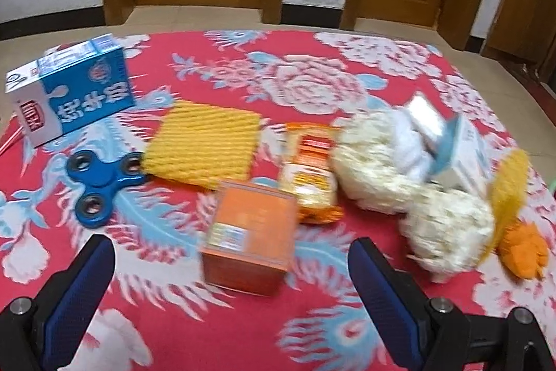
[request] Estimate depth: the orange box @ 247,251.
(a) 209 millimeters (b) 143 millimeters (c) 98 millimeters
[reply] b
[request] How wide must the gripper open to fit around the orange box @ 247,251?
(a) 82 millimeters (b) 21 millimeters (c) 42 millimeters
[reply] c
[request] Along the viewing direction, how far away is the blue-and-white box @ 67,89?
(a) 411 millimeters (b) 141 millimeters (c) 240 millimeters
[reply] c
